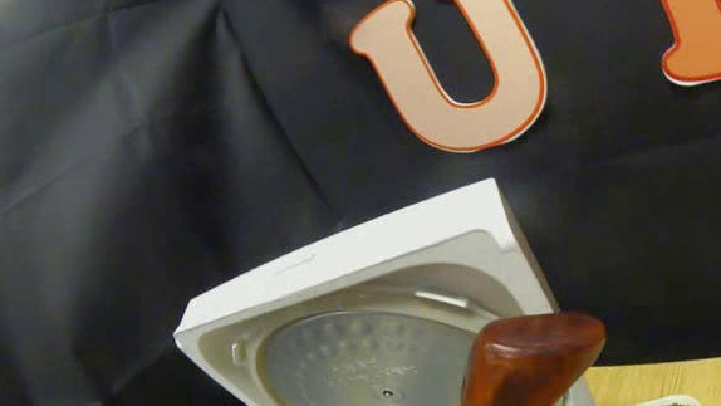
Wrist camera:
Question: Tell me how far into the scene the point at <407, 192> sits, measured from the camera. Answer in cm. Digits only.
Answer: 71.7

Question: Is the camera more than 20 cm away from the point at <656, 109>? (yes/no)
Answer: Yes.

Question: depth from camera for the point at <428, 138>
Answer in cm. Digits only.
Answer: 63.2

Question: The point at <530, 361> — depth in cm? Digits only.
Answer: 7.6

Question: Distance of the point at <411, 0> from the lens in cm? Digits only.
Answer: 54.5

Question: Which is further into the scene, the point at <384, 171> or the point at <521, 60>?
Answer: point at <384, 171>

